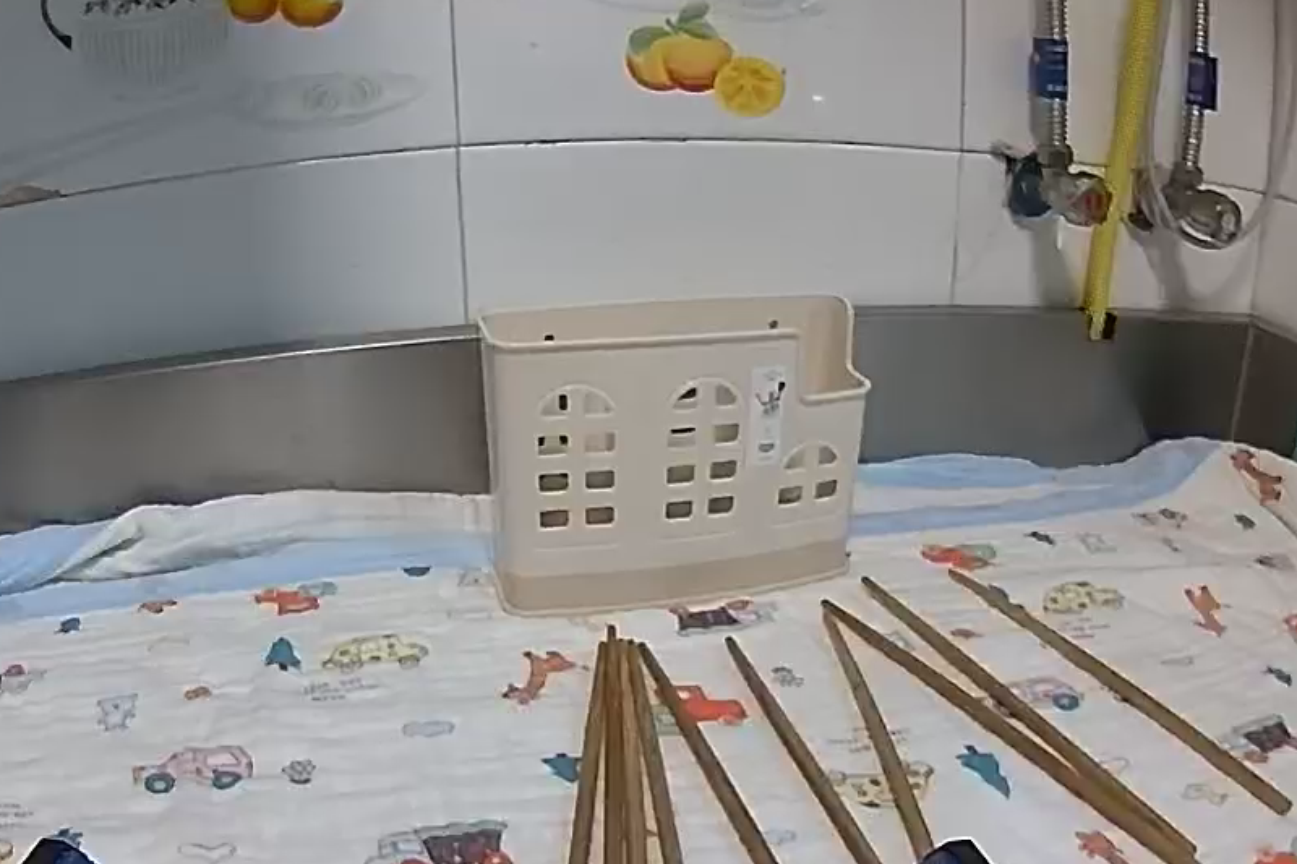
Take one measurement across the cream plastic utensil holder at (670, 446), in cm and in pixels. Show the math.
Real size ≈ 15.4 cm
Opposite edges: (670, 303), (689, 600)
Size in pixels = √((689 − 670)² + (600 − 303)²) = 298 px
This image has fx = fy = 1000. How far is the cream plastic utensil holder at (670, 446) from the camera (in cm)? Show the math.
Depth = focal length × real size ÷ size in pixels = 1000 × 15.4 ÷ 298 = 51.7 cm
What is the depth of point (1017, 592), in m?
0.500
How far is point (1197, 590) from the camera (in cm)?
48.2
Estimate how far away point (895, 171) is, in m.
0.574
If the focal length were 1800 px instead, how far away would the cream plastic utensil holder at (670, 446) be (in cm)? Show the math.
Depth = focal length × real size ÷ size in pixels = 1800 × 15.4 ÷ 298 = 93.0 cm
